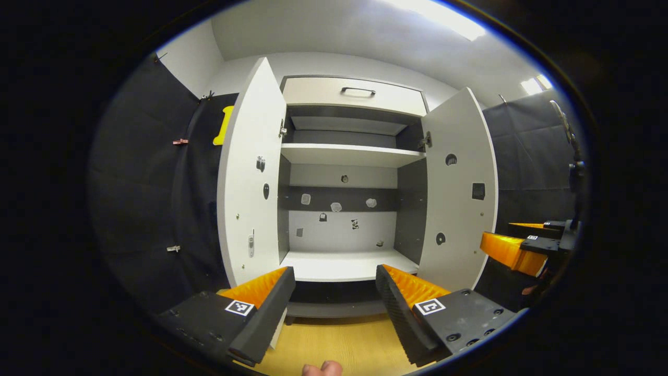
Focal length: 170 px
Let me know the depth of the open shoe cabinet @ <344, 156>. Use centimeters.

Looks like 55.2 cm.

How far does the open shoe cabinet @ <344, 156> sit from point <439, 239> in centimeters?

About 41.4 cm, straight-line.

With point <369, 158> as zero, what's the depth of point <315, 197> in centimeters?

Depth difference is 14.2 cm.

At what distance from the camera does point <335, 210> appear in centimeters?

I'd estimate 70.7 cm.

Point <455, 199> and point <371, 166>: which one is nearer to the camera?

It looks like point <455, 199> is nearer.

